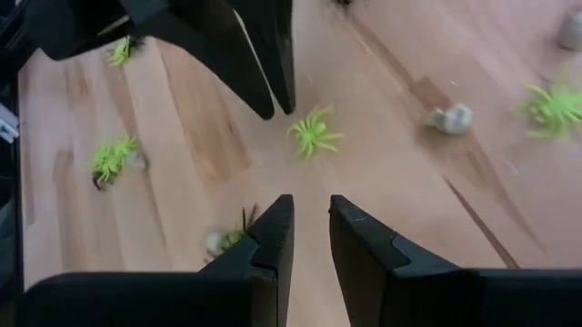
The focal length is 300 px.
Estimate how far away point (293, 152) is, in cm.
17.6
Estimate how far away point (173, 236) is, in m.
0.21
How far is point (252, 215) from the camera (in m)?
0.18
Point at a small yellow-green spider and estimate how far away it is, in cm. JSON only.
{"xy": [110, 154], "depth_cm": 25.0}
